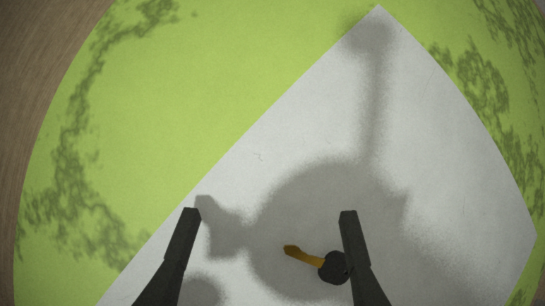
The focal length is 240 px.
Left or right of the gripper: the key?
right
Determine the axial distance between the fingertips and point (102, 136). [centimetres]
2.6 cm
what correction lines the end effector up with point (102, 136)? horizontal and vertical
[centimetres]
left by 12.0 cm and up by 3.8 cm
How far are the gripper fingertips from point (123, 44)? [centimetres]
16.4 cm
